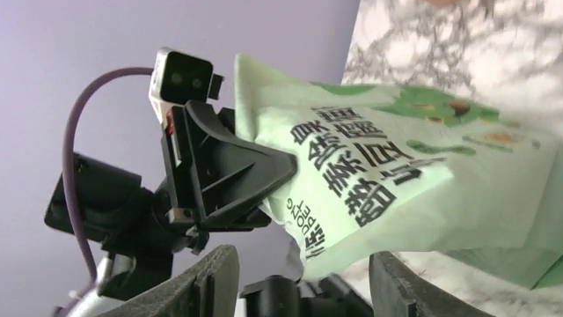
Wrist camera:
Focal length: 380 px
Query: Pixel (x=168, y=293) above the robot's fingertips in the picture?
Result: nope
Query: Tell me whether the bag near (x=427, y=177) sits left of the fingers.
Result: nope
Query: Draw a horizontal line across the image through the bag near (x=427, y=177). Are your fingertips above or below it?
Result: below
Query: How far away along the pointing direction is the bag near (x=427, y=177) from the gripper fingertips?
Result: 4.1 cm
